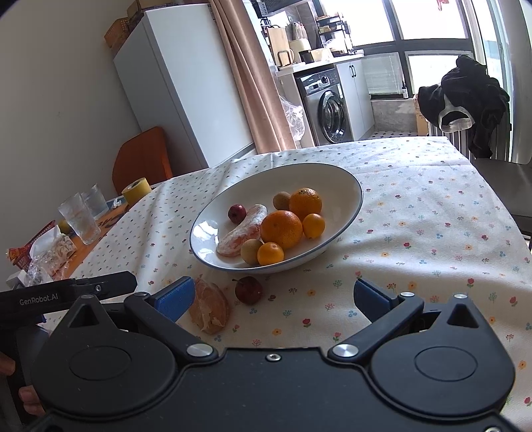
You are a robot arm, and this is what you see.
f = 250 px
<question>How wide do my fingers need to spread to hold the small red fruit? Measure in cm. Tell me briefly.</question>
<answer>Something like 2.8 cm.</answer>
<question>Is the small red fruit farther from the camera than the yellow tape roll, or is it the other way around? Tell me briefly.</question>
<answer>the yellow tape roll</answer>
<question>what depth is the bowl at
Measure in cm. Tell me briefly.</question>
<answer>Close to 28.4 cm.</answer>
